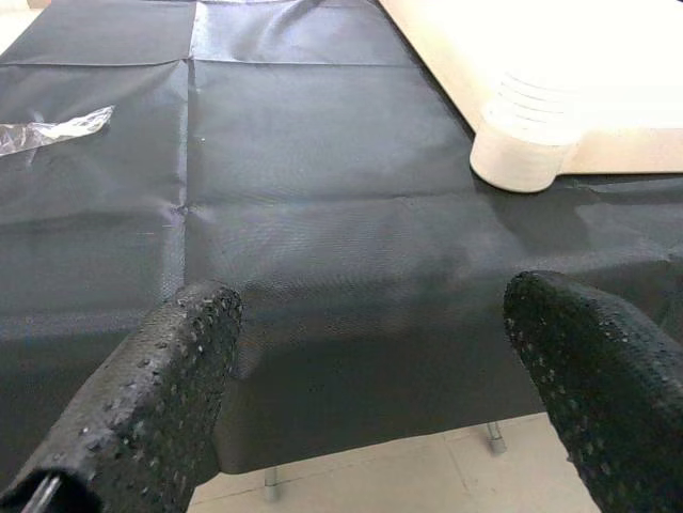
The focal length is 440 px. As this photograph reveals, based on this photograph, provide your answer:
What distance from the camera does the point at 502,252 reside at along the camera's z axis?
0.234m

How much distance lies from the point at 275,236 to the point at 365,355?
76 mm

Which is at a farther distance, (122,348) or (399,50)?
(399,50)

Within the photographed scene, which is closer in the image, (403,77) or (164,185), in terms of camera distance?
(164,185)

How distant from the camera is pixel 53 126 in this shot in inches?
10.61

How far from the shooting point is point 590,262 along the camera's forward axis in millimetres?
235

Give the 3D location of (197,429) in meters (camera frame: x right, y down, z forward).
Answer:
(-0.025, 0.029, 0.072)

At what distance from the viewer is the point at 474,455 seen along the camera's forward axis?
0.878m

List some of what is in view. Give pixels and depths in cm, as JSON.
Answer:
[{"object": "round corner socket", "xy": [525, 151], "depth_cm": 25.3}]

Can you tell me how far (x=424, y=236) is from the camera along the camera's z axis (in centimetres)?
23.6

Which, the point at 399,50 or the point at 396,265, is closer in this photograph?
the point at 396,265

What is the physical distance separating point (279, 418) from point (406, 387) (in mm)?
69

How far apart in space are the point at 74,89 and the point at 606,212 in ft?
1.225

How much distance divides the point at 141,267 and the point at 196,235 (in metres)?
0.031

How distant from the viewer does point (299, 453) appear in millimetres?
244

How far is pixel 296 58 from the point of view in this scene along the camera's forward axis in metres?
0.390

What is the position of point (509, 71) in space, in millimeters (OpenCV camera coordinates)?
(95, -109, 249)

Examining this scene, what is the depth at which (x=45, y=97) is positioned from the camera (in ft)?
0.961
